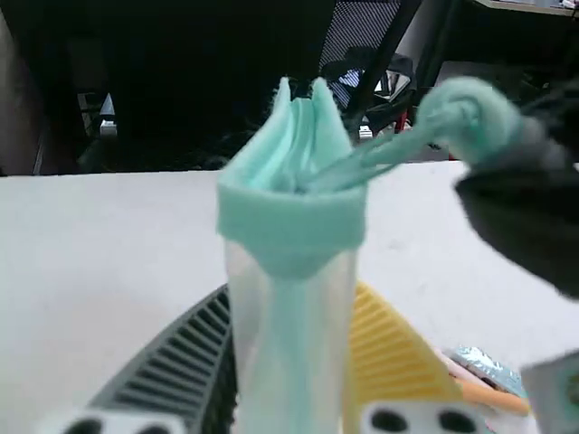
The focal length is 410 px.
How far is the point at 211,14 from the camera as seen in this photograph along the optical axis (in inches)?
20.08

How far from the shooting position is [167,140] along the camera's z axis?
692mm

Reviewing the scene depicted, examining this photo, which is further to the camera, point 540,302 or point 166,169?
point 166,169

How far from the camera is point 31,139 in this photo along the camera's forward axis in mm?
1155

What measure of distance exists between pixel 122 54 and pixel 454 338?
1.734 ft

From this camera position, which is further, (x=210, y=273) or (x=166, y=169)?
(x=166, y=169)

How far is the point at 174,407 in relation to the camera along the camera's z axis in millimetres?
81

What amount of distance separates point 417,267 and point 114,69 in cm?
49.2

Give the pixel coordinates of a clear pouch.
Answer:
(289,245)

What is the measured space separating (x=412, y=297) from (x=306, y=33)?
414mm

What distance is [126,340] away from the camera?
0.915 feet

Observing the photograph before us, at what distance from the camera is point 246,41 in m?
0.560

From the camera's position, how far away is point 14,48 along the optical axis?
1144 mm

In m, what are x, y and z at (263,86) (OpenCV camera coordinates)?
(-0.042, -0.204, 0.640)

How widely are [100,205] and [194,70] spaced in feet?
0.958

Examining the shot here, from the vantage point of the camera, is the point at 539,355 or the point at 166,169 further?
the point at 166,169

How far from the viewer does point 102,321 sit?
0.288 m

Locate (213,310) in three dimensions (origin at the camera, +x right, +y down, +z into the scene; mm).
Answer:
(-21, 25, 110)
